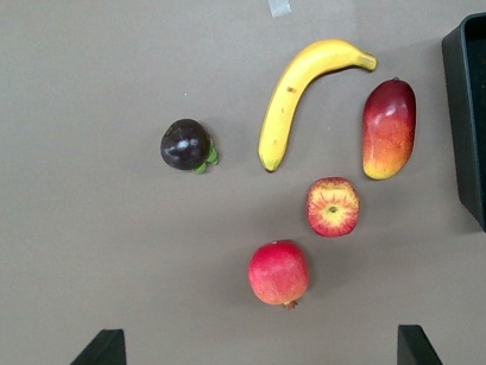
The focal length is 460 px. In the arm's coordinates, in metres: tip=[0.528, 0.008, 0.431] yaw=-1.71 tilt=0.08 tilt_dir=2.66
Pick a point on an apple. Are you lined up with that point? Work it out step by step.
Apple: at (333, 199)
Spot straight below the gripper: (294, 156)
Gap right in the picture ≈ 0.047 m
Gap up in the picture ≈ -0.044 m
Picture right, in the arm's axes = (cos(yaw), sin(yaw)) = (cos(-1.71), sin(-1.71)) = (-0.139, -0.990)
Picture up, in the arm's axes = (-sin(yaw), cos(yaw)) = (0.990, -0.139)
Move = gap right × picture right + gap up × picture up = 0.047 × (-0.139, -0.990) + (-0.044) × (0.990, -0.139) = (-0.050, -0.040) m
New position = tip + move = (0.528, 0.008) + (-0.050, -0.040) = (0.478, -0.032) m
Distance to move = √((-0.050)² + (-0.040)²) = 0.064 m
Lined up (within 0.02 m)? 0.064 ≥ 0.02, so no
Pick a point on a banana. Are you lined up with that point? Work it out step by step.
Banana: at (328, 56)
Spot straight below the gripper: (294, 156)
Gap right in the picture ≈ 0.042 m
Gap up in the picture ≈ 0.124 m
Picture right, in the arm's axes = (cos(yaw), sin(yaw)) = (cos(-1.71), sin(-1.71)) = (-0.139, -0.990)
Picture up, in the arm's axes = (-sin(yaw), cos(yaw)) = (0.990, -0.139)
Move = gap right × picture right + gap up × picture up = 0.042 × (-0.139, -0.990) + 0.124 × (0.990, -0.139) = (0.117, -0.059) m
New position = tip + move = (0.528, 0.008) + (0.117, -0.059) = (0.645, -0.051) m
Distance to move = √(0.117² + (-0.059)²) = 0.131 m
Lined up (within 0.02 m)? 0.131 ≥ 0.02, so no
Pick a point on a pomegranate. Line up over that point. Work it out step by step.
Pomegranate: at (278, 270)
Spot straight below the gripper: (294, 156)
Gap right in the picture ≈ -0.020 m
Gap up in the picture ≈ -0.128 m
Picture right, in the arm's axes = (cos(yaw), sin(yaw)) = (cos(-1.71), sin(-1.71)) = (-0.139, -0.990)
Picture up, in the arm's axes = (-sin(yaw), cos(yaw)) = (0.990, -0.139)
Move = gap right × picture right + gap up × picture up = -0.020 × (-0.139, -0.990) + (-0.128) × (0.990, -0.139) = (-0.124, 0.038) m
New position = tip + move = (0.528, 0.008) + (-0.124, 0.038) = (0.404, 0.046) m
Distance to move = √((-0.124)² + 0.038²) = 0.130 m
Lined up before the move (within 0.02 m)? 0.130 ≥ 0.02, so no
